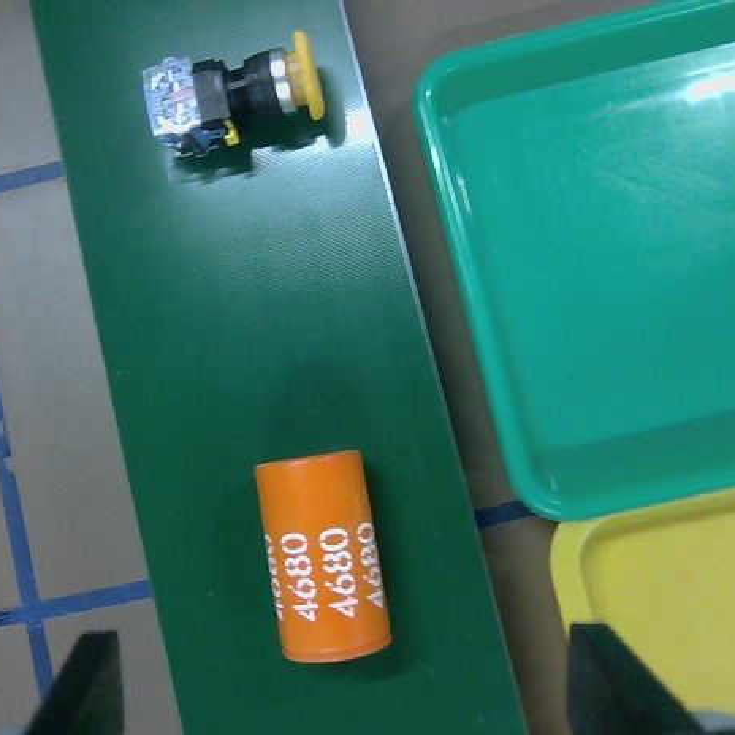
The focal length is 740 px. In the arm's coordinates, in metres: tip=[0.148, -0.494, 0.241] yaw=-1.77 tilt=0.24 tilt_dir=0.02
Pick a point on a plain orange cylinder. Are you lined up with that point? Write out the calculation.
Plain orange cylinder: at (316, 502)
Spot straight below the gripper: (336, 565)
Gap right in the image ~ -0.008 m
Gap up in the image ~ 0.025 m
Image right, in the arm's axes = (cos(yaw), sin(yaw)) = (cos(-1.77), sin(-1.77)) = (-0.198, -0.980)
Image up, in the arm's axes = (-sin(yaw), cos(yaw)) = (0.980, -0.198)
Move = gap right * image right + gap up * image up = -0.008 * (-0.198, -0.980) + 0.025 * (0.980, -0.198) = (0.026, 0.003) m
Target = tip + move = (0.148, -0.494) + (0.026, 0.003) = (0.174, -0.491) m
Distance to move = sqrt(0.026**2 + 0.003**2) = 0.026 m
Lined up (within 0.02 m)? 0.026 >= 0.02, so no
